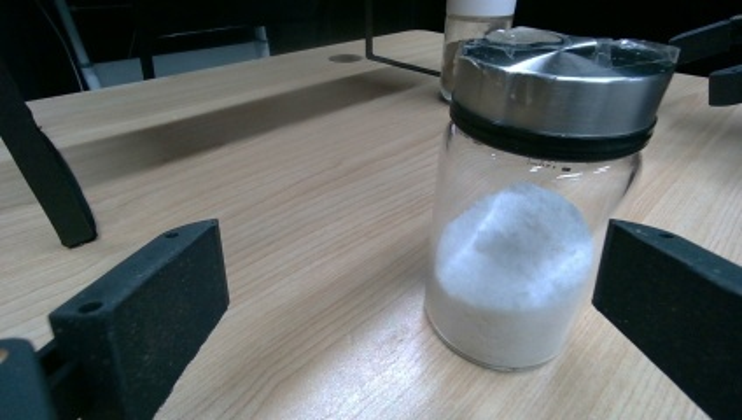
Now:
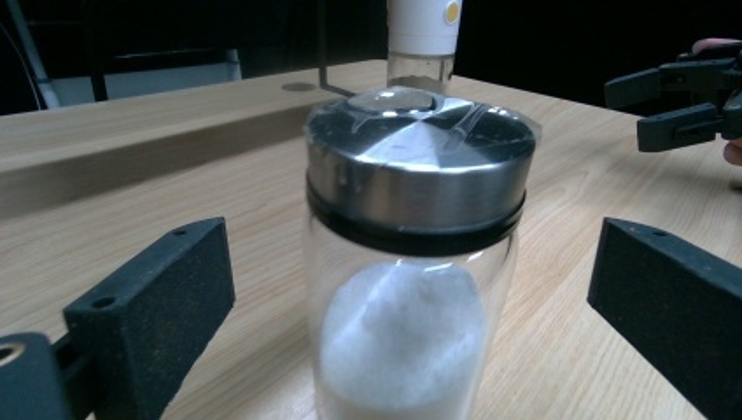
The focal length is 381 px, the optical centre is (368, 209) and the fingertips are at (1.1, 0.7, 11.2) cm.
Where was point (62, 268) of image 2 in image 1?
[175, 218]
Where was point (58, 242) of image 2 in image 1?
[165, 196]
